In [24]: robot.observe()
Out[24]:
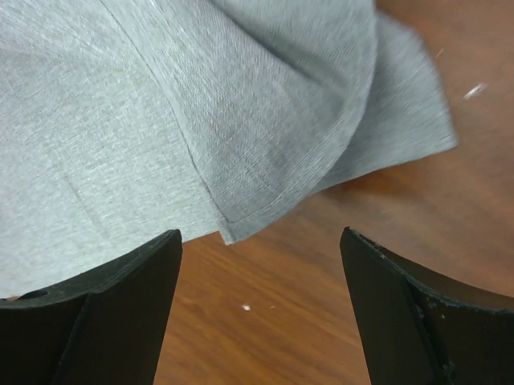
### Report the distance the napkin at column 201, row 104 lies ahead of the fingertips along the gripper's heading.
Counting only the direction the gripper points, the napkin at column 201, row 104 is ahead of the jaw tips by 3.5 centimeters.

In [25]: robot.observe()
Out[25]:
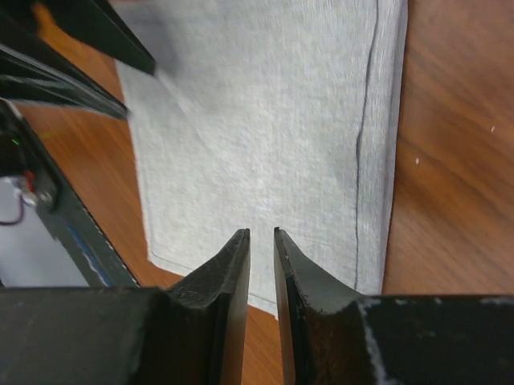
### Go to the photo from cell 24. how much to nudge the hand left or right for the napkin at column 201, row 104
Laterally, the napkin at column 201, row 104 lies away from the gripper tips by 2.5 centimeters to the left.

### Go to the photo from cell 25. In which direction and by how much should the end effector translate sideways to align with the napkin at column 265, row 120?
To be in line with the napkin at column 265, row 120, the fingertips should slide 0.3 centimeters to the right.

